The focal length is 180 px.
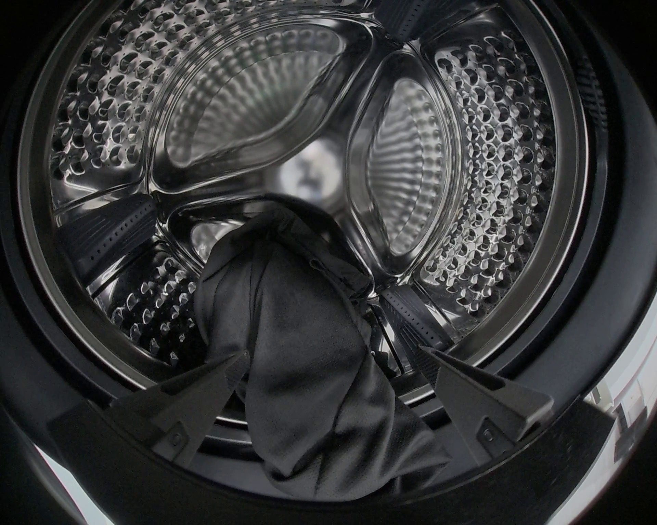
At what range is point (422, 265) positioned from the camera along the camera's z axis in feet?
1.010

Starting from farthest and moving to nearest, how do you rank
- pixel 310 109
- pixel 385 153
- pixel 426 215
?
pixel 426 215
pixel 385 153
pixel 310 109

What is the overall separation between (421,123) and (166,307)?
44.6 centimetres

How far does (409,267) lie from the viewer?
319 millimetres

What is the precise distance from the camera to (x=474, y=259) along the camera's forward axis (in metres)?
0.208

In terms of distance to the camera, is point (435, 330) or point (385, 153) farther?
point (385, 153)

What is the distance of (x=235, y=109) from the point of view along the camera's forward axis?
0.160 m

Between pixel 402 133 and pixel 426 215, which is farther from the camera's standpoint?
pixel 426 215

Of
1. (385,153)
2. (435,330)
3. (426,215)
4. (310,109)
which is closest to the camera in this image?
(310,109)

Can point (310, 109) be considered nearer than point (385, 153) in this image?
Yes

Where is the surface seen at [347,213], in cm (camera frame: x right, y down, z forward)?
(2.8, -6.7, 24.0)

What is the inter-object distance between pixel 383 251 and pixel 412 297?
0.092 m

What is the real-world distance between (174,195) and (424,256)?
1.382 feet

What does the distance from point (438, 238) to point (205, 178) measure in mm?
374

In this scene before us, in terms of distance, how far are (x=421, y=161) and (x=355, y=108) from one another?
142 millimetres

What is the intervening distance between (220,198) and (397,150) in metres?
0.255

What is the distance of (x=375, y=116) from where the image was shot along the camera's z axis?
0.176m

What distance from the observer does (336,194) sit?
0.221 metres

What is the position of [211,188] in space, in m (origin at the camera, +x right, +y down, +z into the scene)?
(-0.152, -0.097, 0.199)

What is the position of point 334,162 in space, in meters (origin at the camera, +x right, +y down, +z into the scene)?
(0.008, -0.121, 0.198)

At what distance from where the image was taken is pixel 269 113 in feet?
0.528

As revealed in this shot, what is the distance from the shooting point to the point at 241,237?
15.9cm

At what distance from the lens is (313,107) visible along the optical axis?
161mm
